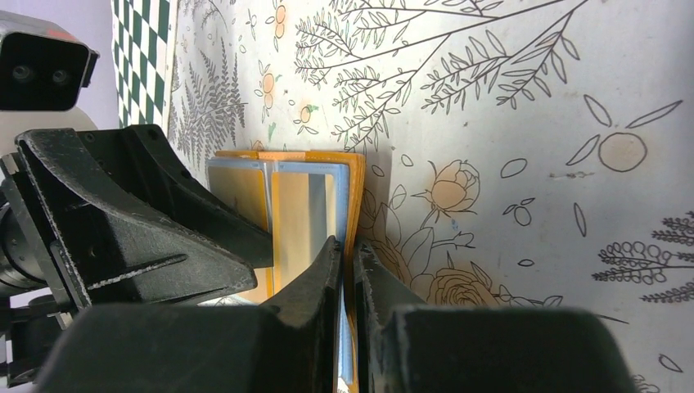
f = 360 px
In the actual world, the point at (x=540, y=302) is how far from the point at (x=674, y=132)? Spell it out.
=> Two inches
Estimate how far from the lens the point at (x=118, y=154) is. Spell it out.
=> Eight inches
Estimate depth: the point at (x=677, y=364). Spell it out.
=> Three inches
Are the camera and the point at (x=119, y=241) separated by more than 3 inches? Yes or no?
=> Yes
